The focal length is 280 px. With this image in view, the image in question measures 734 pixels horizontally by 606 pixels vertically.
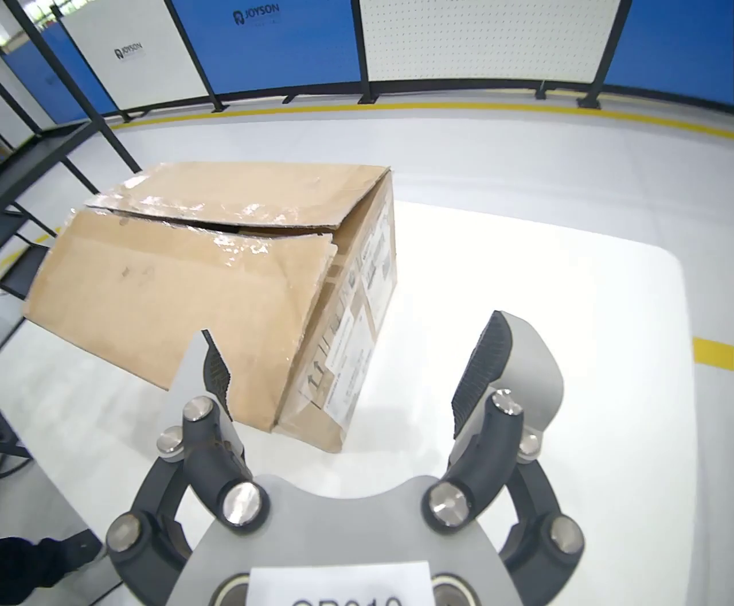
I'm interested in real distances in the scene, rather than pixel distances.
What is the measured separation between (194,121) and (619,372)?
3124 mm

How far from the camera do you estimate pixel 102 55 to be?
6.850ft

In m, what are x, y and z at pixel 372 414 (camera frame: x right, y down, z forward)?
(0.013, 0.119, 0.301)

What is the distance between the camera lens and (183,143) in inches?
81.61

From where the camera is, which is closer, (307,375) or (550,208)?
(307,375)

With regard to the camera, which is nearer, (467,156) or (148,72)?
(467,156)

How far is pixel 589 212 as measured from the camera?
118.3 centimetres

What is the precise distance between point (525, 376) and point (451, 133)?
1.999m

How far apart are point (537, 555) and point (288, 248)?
18.5cm

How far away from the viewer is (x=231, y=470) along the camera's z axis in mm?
67

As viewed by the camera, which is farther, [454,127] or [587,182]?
[454,127]

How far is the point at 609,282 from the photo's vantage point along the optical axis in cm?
33.4

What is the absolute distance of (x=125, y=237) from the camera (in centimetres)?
23.8

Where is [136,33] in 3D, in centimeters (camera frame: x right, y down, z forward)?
(-175.8, -215.4, 191.4)

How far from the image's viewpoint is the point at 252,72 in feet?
6.724

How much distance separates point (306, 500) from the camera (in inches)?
2.37

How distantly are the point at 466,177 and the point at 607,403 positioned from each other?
143.9 cm

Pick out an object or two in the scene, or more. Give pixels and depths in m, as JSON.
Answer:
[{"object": "box", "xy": [190, 276], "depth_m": 0.204}]
